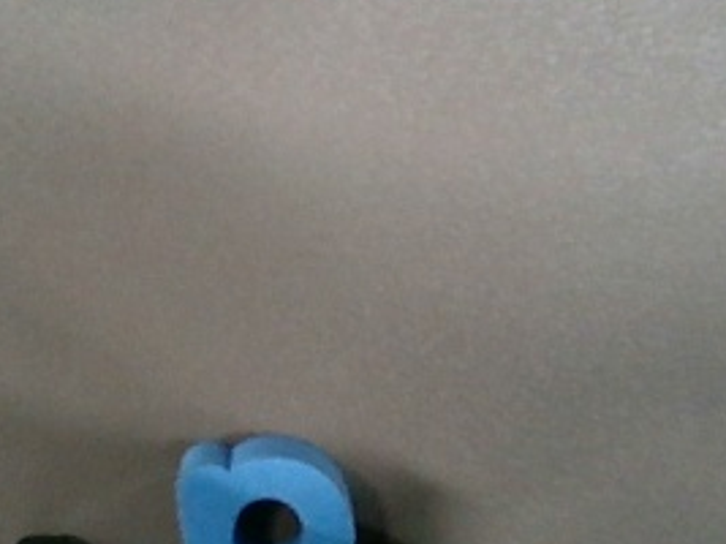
Seen from the camera, the point at (x=667, y=368) lies at a depth of 14.9 centimetres.
Measured point to point, the point at (x=458, y=466) and the point at (x=289, y=53) are 6.2 centimetres apart.
As far as I can tell, the point at (x=392, y=447) is 15.0 centimetres from the camera.
The distance between the lens and the point at (x=142, y=175) is 13.6 centimetres.
The distance from the point at (x=142, y=175) to the point at (x=129, y=463) is 4.2 centimetres.
